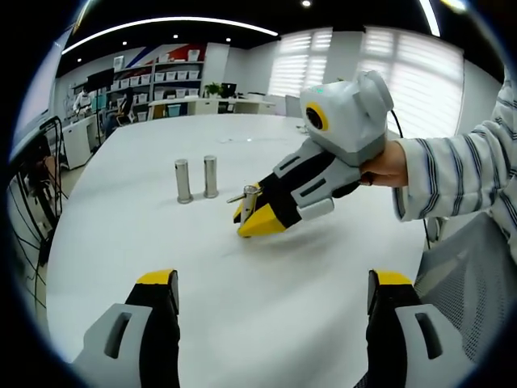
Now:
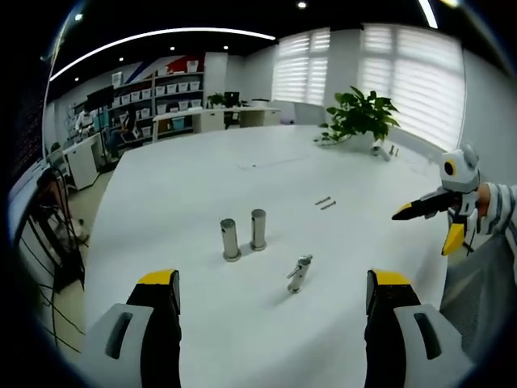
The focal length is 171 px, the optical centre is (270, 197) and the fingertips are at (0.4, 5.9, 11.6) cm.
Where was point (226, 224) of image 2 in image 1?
[179, 162]
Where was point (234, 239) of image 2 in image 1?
[186, 180]
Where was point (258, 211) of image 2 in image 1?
[210, 156]
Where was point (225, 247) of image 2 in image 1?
[179, 190]
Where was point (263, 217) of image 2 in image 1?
[214, 161]
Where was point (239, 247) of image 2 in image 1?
[192, 193]
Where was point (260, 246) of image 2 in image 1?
[212, 194]
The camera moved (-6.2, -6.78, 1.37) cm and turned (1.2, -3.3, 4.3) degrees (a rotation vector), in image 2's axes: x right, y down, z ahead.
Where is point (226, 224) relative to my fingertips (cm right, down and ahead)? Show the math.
Match in image 1: (179, 162)
Lens distortion: too large to triangulate
Estimated depth ≈ 20.5 cm
Right of the camera = (x - centre x) · depth / focal length = (226 - 270) · 20.5 / 171 = -5.3 cm
Down from the camera = (y - centre y) · depth / focal length = (224 - 197) · 20.5 / 171 = 3.2 cm
Offset = (right, down, depth) - fingertips = (-5.3, 3.2, 20.5) - (0.4, 5.9, 11.6) = (-5.7, -2.7, 8.9) cm
If I closed now, would that point be between the fingertips? no
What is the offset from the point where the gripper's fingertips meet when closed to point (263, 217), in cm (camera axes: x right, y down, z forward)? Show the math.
Match in image 1: (214, 161)
Lens distortion: small
Corrected for the turn = (214, 161) rotated by (-1.2, 3.3, -4.3) degrees = (223, 169)
Shift in y = 169 - 217 = -48 px
Pixels from centre = 169 - 197 = -28 px
Depth = (focal length · move down - pixels from centre · move ahead) / shift = (171 · (-6.78) - (-28) · 1.37) / (-48) = (-1159.38 - (-38.36)) / (-48) = -1121.02 / (-48) = 23.4 cm
Right of the camera = (x - centre x) · depth / focal length = (263 - 270) · 23.4 / 171 = -1.0 cm
Down from the camera = (y - centre y) · depth / focal length = (217 - 197) · 23.4 / 171 = 2.7 cm
Offset = (right, down, depth) - fingertips = (-1.0, 2.7, 23.4) - (0.4, 5.9, 11.6) = (-1.4, -3.2, 11.8) cm
If I closed now, would that point be between the fingertips? no
